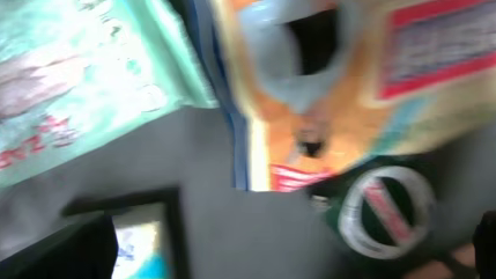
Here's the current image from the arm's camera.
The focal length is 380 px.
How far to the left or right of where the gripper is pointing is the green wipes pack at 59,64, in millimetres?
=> Just about 93 mm left.
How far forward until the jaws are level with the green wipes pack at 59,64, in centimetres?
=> I'd say 7.0 cm.
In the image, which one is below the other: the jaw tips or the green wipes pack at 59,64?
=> The jaw tips appear below the green wipes pack at 59,64 in the image.
